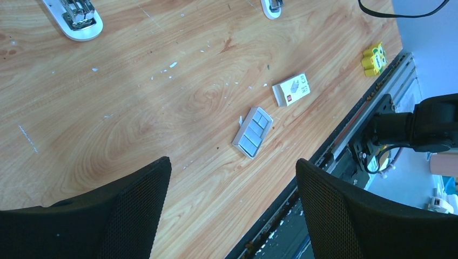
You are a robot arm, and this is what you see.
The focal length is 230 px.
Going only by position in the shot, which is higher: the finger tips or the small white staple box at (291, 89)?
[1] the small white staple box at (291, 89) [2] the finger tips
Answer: [1]
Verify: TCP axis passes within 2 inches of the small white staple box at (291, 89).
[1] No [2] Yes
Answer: [1]
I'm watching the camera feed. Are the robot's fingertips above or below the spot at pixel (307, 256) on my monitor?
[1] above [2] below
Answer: [1]
